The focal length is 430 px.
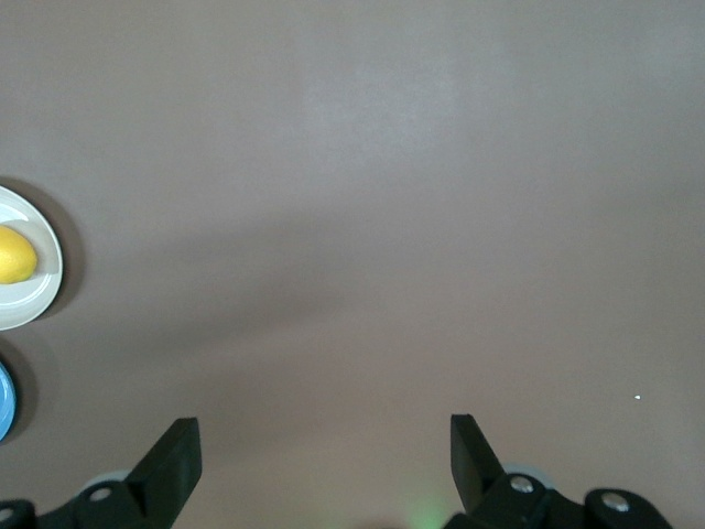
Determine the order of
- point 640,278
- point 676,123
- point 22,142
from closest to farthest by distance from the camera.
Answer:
point 22,142 → point 676,123 → point 640,278

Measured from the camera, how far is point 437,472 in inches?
27.18

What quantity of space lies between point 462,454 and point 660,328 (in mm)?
698

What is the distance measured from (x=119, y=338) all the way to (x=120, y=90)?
335 millimetres

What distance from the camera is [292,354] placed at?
627 mm

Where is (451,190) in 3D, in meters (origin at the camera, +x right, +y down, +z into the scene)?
(0.133, -0.106, 0.593)

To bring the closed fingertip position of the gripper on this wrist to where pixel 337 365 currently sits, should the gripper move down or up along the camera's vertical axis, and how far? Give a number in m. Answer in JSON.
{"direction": "down", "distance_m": 0.088}

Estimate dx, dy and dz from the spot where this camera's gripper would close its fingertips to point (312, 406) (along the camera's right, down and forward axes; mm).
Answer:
(-54, 153, 484)

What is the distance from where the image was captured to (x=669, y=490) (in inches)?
29.03

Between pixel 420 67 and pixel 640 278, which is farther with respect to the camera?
pixel 640 278

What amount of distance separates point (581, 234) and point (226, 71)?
1.770 feet

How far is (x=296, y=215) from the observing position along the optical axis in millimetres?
584

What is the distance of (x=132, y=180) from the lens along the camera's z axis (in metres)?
0.558

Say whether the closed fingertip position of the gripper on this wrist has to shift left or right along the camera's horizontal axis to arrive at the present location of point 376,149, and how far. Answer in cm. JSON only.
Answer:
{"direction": "right", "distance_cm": 3.9}

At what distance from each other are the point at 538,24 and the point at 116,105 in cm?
55.4

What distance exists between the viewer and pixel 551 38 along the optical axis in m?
0.557

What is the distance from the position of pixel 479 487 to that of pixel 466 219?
519 millimetres

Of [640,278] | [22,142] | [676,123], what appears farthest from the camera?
[640,278]

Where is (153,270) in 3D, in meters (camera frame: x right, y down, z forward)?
(-0.278, 0.006, 0.586)

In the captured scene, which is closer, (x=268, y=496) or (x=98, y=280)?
(x=98, y=280)

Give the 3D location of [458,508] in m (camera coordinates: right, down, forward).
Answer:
(0.173, 0.406, 0.708)

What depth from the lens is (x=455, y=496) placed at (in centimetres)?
70.3

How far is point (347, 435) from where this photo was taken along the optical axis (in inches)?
26.10

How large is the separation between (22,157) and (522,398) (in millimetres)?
786

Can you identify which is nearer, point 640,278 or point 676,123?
point 676,123

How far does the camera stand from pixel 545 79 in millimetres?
569

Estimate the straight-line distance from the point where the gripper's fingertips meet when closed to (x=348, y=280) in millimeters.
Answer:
447
